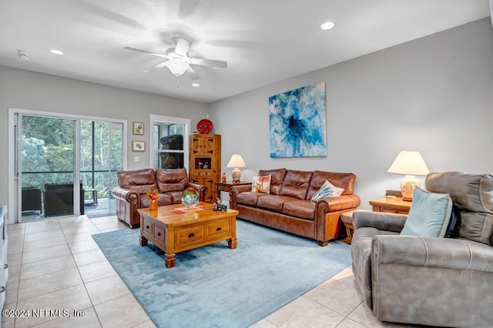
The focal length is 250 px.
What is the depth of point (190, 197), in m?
3.367
